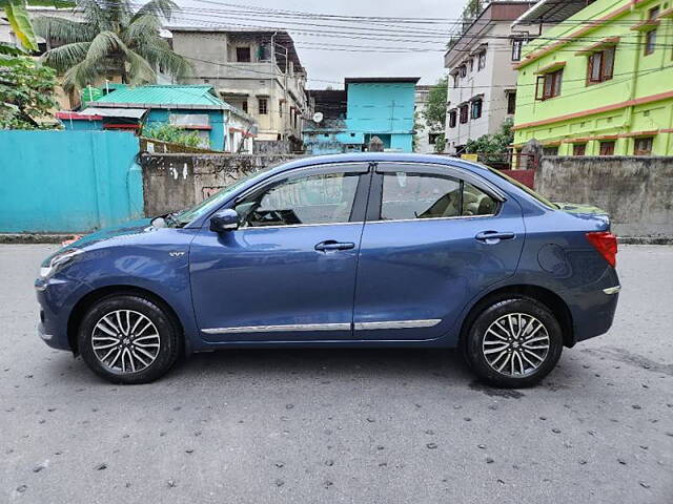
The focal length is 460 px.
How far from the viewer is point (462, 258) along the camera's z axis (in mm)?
3318

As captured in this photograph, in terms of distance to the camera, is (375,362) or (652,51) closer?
(375,362)

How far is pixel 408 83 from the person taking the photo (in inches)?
1312

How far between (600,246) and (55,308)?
13.0 ft

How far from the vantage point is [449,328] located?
343cm

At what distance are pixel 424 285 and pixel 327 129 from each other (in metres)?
32.3

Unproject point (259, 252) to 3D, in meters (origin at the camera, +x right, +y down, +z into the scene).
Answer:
(-0.55, 0.00, 3.30)

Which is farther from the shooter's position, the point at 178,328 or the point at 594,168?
the point at 594,168

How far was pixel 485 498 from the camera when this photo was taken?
7.68 ft

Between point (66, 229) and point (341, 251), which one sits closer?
point (341, 251)

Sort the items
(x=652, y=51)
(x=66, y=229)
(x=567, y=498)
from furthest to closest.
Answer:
(x=652, y=51) → (x=66, y=229) → (x=567, y=498)

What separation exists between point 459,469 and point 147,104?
68.7 ft

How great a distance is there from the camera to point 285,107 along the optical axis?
107ft

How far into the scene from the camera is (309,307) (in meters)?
3.38

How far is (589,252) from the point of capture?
335cm

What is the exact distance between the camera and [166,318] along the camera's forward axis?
3.42 metres

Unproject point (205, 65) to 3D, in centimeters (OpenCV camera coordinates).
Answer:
(-824, -1174, 2919)

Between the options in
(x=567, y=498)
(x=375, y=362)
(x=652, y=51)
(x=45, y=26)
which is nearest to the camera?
(x=567, y=498)

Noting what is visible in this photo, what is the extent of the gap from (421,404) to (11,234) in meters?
10.2

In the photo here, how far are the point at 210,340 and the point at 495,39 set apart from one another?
111ft

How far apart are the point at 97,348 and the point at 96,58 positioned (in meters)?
24.2

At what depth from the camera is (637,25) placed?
16297 millimetres

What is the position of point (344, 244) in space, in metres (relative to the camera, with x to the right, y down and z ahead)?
(0.06, -0.06, 3.30)
